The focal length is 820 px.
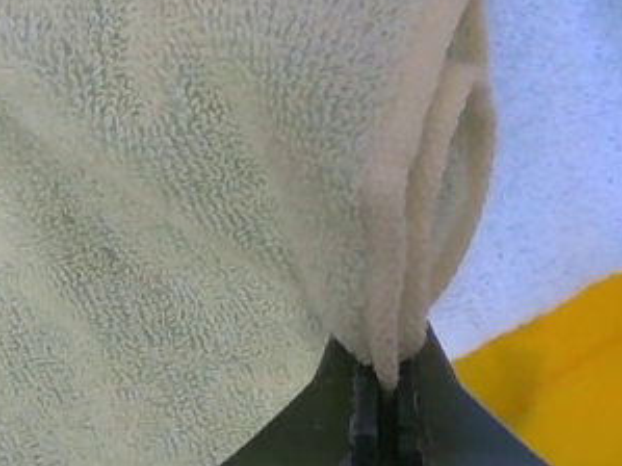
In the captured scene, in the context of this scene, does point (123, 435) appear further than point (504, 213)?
No

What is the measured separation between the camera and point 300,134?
12.9 cm

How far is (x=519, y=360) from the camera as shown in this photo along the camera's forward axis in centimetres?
24.9

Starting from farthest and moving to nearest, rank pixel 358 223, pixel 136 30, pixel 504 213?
pixel 504 213 → pixel 136 30 → pixel 358 223

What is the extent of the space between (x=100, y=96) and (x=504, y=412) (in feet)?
0.537

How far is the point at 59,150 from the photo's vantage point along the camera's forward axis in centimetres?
15.8

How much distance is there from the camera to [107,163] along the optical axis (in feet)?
0.511

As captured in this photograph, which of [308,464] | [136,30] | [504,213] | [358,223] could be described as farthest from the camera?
[504,213]

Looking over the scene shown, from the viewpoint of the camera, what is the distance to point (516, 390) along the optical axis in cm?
25.3

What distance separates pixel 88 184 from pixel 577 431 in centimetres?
15.9

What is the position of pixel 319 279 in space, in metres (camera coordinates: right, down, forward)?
(0.002, 0.007, 0.131)

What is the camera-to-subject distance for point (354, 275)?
124mm

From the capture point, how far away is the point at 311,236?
0.133 metres

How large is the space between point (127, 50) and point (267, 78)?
28mm

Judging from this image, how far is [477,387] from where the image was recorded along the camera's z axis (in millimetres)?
247

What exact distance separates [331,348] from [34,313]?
0.077 m

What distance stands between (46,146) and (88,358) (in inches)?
1.80

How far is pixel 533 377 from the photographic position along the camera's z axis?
0.829ft

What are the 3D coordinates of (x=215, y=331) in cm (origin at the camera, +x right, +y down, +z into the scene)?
(-1.9, 2.0, 16.8)

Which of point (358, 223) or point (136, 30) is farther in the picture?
point (136, 30)

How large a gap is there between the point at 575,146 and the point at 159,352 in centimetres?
12.1

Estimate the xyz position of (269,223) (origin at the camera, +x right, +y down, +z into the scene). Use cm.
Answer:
(-0.7, -0.2, 15.0)

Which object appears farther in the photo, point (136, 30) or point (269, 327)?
point (269, 327)
